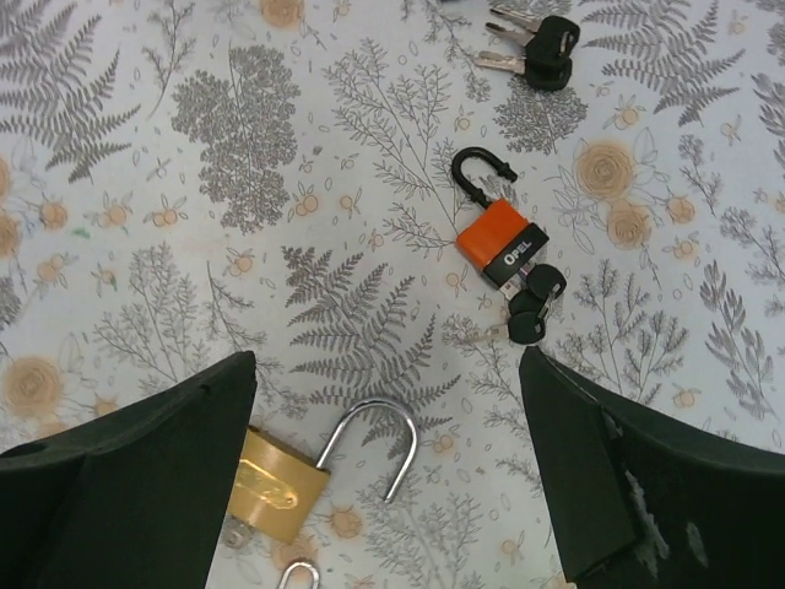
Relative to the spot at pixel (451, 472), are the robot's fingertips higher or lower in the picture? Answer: Higher.
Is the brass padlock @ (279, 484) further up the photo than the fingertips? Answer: No.
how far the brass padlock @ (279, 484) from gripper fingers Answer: 7.4 in.
